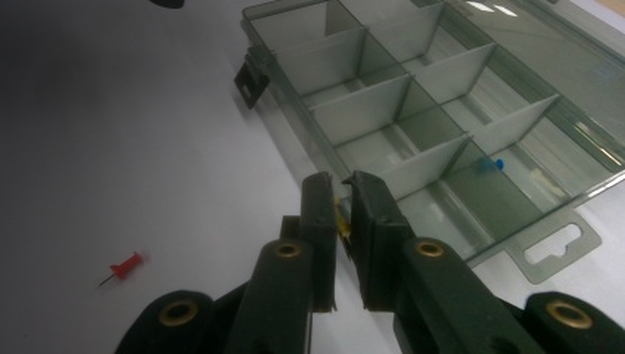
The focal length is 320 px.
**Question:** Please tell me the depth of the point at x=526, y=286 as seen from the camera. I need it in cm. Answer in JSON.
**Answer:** {"value_cm": 16.0}

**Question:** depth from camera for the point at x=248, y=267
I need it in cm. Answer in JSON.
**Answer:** {"value_cm": 16.4}

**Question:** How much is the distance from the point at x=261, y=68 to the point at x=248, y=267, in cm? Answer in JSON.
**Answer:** {"value_cm": 11.4}

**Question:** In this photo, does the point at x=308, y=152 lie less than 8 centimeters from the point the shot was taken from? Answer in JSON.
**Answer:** {"value": false}

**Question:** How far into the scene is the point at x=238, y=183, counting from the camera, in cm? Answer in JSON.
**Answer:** {"value_cm": 18.9}

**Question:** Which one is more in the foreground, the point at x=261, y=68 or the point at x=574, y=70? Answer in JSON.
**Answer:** {"value": "point at x=261, y=68"}

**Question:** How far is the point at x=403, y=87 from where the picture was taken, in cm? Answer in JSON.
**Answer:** {"value_cm": 18.1}

